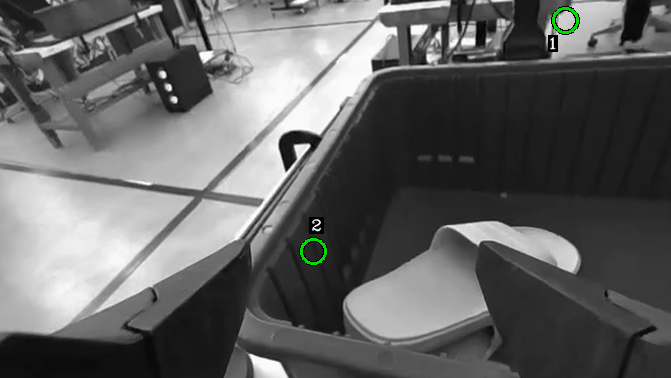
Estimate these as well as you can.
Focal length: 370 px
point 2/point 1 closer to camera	point 2
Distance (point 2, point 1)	433.7 cm
